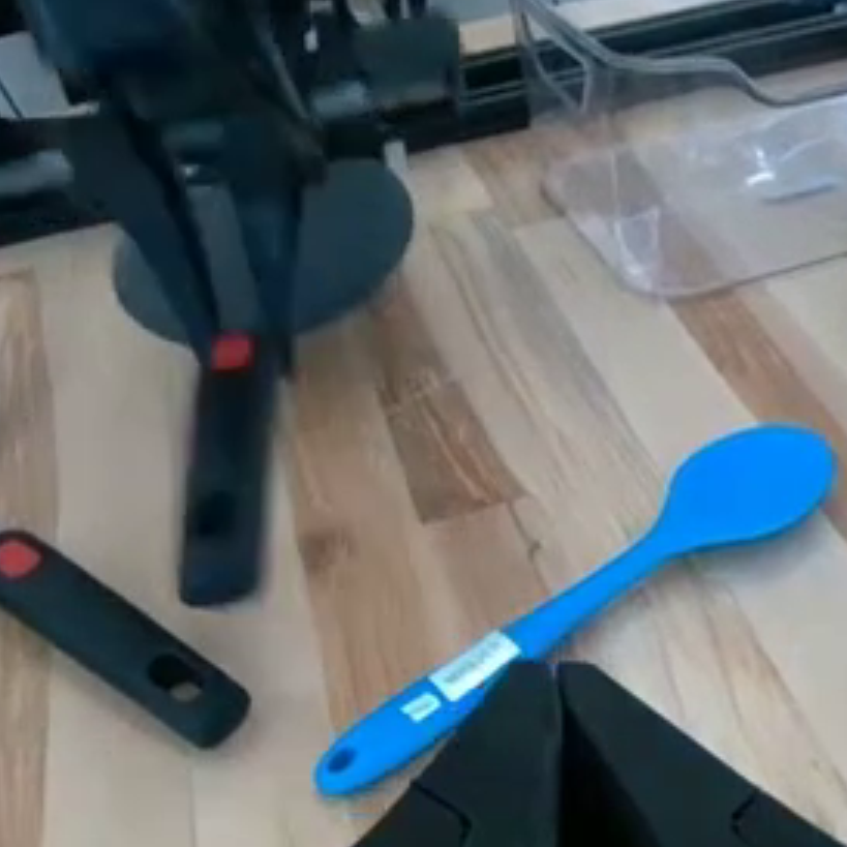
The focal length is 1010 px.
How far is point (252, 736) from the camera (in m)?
0.303
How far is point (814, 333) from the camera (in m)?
0.411
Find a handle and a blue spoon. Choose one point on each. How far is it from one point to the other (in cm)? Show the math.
Handle: at (29, 575), depth: about 33.0 cm
Blue spoon: at (752, 482), depth: about 33.7 cm
Offset in the image plane: about 24.1 cm
Depth offset = 33.7 - 33.0 = 0.7 cm
Total distance = sqrt(offset in the image plane^2 + depth offset^2) = sqrt(24.1^2 + 0.7^2) = 24.1 cm
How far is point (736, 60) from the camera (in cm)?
58.6
